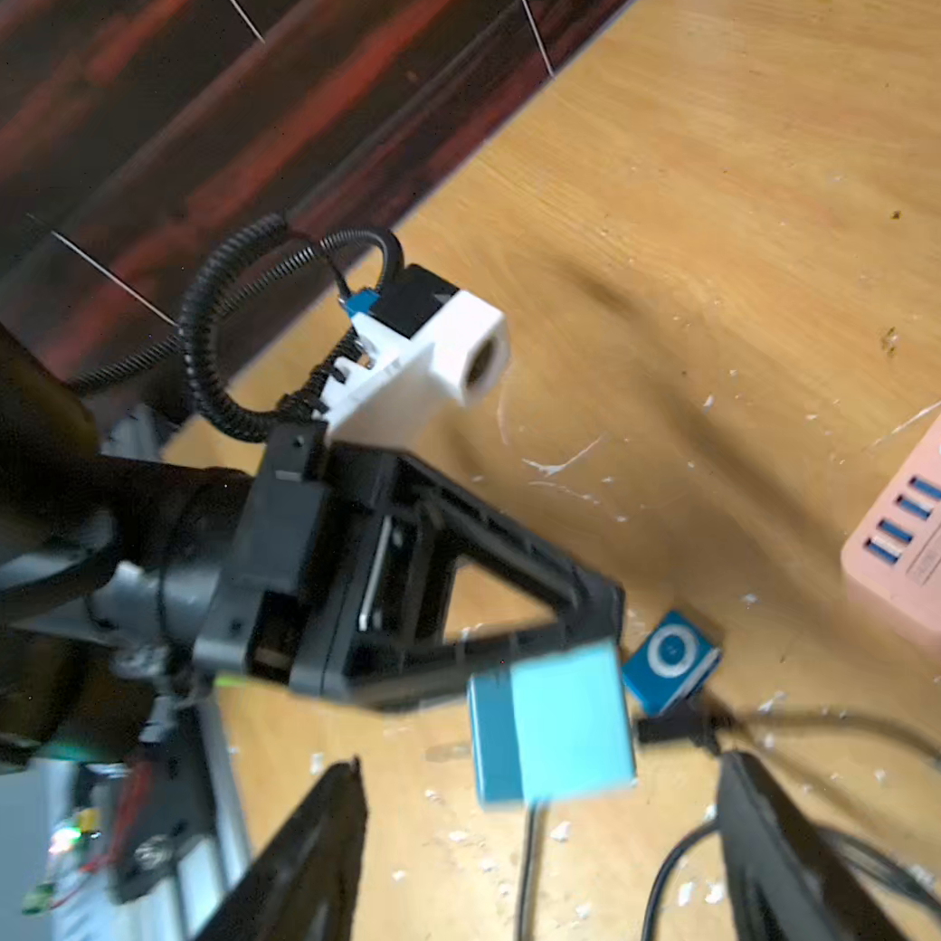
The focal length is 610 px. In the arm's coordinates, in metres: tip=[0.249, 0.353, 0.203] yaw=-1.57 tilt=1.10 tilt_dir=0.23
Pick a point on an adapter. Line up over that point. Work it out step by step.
Adapter: at (555, 722)
Going straight down, the gripper lands at: (721, 846)
Offset right in the image ≈ -0.016 m
Offset up in the image ≈ 0.020 m
Image right, in the arm's axes = (cos(yaw), sin(yaw)) = (cos(-1.57), sin(-1.57)) = (0.001, -1.000)
Image up, in the arm's axes = (-sin(yaw), cos(yaw)) = (1.000, 0.001)
Move = offset right · image right + offset up · image up = -0.016 · (0.001, -1.000) + 0.020 · (1.000, 0.001) = (0.020, 0.016) m
Target = tip + move = (0.249, 0.353) + (0.020, 0.016) = (0.269, 0.369) m
Length of the move = √(0.020² + 0.016²) = 0.026 m
Lined up before moving (within 0.02 m)? 0.026 ≥ 0.02, so no
